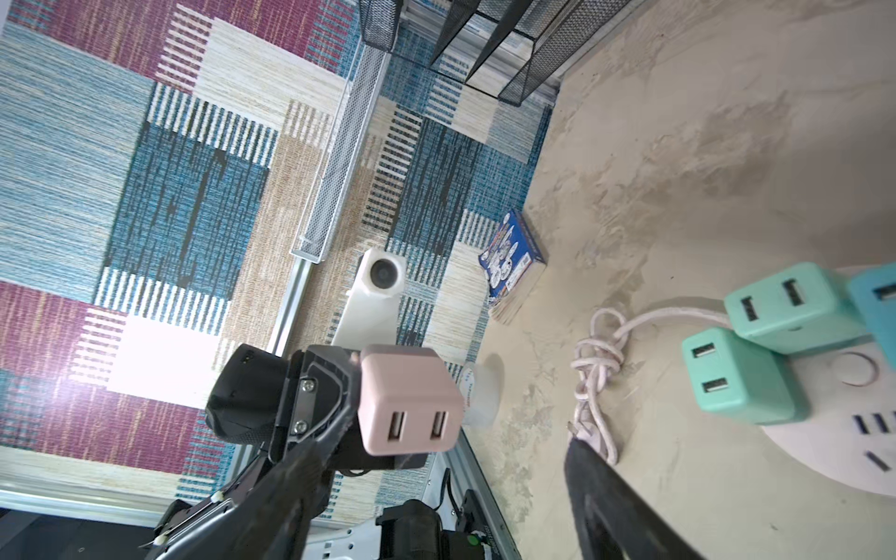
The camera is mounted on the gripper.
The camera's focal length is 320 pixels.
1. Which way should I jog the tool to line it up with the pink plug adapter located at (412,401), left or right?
left
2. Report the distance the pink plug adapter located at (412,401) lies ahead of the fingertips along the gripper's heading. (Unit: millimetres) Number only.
28
